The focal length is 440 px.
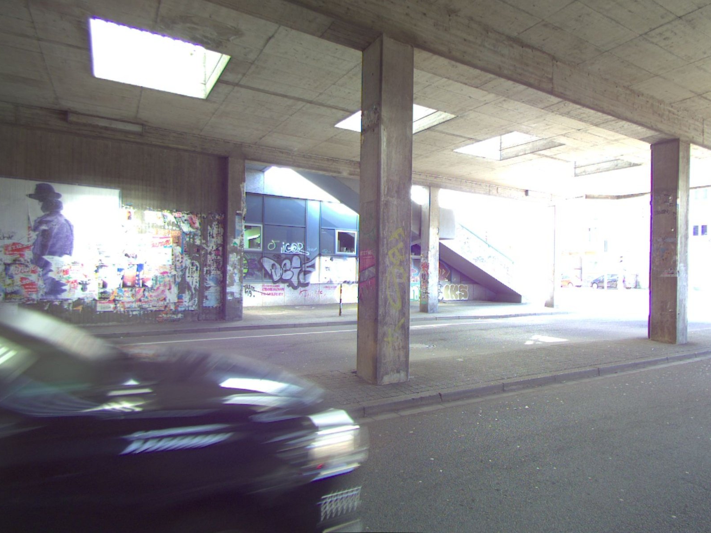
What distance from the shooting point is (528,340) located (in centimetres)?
897

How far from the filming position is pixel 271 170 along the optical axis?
16734 mm

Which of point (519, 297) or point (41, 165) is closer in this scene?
point (41, 165)

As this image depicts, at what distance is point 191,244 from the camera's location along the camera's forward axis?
12.1m

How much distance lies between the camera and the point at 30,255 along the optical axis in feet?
34.5

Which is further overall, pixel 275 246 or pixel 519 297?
pixel 519 297

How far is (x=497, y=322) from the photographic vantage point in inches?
495

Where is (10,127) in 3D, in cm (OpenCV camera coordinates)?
(-782, -303, 1037)

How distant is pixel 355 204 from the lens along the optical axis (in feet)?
17.9

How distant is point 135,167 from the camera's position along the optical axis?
11534 mm

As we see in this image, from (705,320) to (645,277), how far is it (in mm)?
5694

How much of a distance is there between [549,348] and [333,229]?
11.7 meters

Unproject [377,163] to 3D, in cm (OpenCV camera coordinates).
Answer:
(27, -117, 516)

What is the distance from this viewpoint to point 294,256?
680 inches

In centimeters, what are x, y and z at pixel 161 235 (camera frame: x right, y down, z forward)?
(-508, -79, 1181)

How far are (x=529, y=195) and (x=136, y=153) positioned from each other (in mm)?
14822

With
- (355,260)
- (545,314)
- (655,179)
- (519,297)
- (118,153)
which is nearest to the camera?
(355,260)

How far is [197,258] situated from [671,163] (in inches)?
453

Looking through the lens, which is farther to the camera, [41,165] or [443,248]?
[443,248]

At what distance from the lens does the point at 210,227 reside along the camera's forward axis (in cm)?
1240

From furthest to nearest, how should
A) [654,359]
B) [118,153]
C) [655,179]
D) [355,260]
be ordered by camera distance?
1. [118,153]
2. [655,179]
3. [654,359]
4. [355,260]

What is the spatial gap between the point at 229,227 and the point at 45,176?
426 cm

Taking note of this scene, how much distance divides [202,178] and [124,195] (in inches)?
77.1
